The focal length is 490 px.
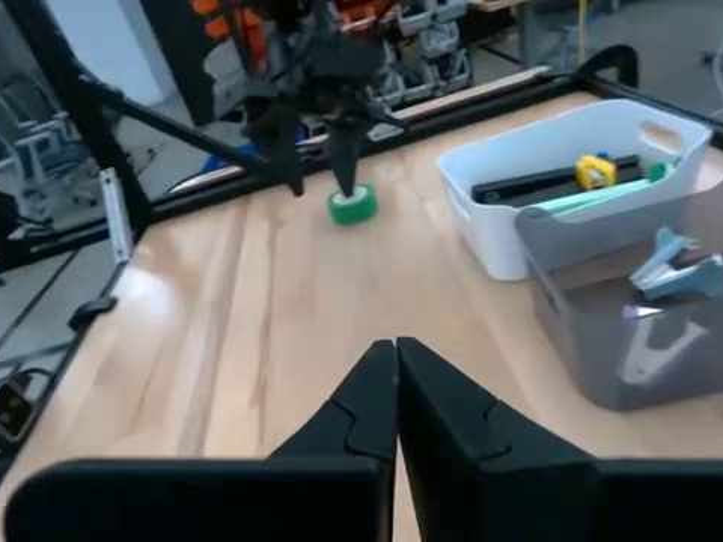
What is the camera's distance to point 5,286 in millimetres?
3145

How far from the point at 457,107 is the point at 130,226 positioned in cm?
55.7

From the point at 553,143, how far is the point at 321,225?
28.3cm

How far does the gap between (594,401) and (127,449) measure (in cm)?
35.1

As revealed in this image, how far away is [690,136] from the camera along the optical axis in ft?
1.342

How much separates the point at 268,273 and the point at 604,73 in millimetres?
592

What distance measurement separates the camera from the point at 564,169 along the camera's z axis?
1.590 ft

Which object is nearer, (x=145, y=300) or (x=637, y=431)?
(x=637, y=431)

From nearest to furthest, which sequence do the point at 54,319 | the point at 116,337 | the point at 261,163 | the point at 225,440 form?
1. the point at 225,440
2. the point at 116,337
3. the point at 261,163
4. the point at 54,319

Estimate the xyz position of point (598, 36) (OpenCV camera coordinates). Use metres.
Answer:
(1.838, -1.819, 3.837)

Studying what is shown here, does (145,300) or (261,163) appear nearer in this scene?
(145,300)

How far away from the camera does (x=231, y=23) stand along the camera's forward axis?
101.51 inches

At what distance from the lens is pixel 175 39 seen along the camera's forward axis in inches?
167.06

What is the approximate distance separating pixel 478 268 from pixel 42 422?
43.3cm

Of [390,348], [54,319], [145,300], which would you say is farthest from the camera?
[54,319]

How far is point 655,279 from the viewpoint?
0.362 meters

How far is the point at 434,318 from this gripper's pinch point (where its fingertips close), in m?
0.315

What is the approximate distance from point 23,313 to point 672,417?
10.588ft

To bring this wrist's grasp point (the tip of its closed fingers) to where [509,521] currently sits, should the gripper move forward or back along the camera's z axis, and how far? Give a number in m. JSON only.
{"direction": "back", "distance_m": 0.060}

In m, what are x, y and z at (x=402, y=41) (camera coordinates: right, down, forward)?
(0.188, -1.051, 2.242)

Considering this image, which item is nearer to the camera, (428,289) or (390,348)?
(390,348)

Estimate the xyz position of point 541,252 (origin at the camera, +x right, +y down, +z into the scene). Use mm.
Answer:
(142, -15, 390)

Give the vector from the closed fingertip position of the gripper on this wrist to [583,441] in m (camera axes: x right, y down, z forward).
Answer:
(0.125, 0.082, 0.183)

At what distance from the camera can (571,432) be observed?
29.9 cm

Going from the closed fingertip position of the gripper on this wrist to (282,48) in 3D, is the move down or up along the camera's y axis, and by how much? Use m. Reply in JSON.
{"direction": "up", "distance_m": 0.224}

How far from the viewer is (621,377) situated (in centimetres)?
28.3

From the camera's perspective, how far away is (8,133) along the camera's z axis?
3715mm
